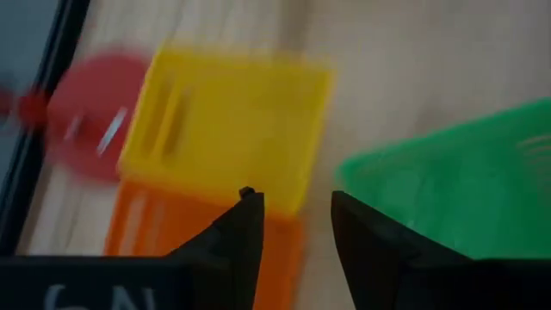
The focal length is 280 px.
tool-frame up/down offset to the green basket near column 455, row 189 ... down 1.8 in
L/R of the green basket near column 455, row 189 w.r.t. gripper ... right
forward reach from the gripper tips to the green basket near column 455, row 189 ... 4.2 in
